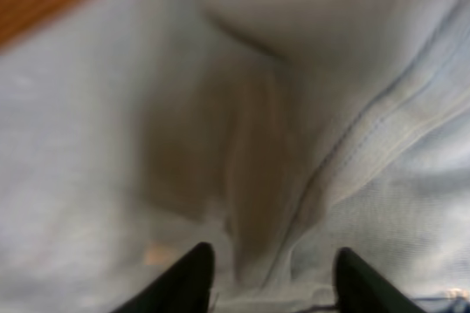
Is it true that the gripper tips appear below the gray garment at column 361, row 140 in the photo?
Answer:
yes
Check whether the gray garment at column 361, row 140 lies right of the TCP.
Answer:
yes
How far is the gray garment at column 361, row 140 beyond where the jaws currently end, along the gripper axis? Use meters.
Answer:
0.021 m
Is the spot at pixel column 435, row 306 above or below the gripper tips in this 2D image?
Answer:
below
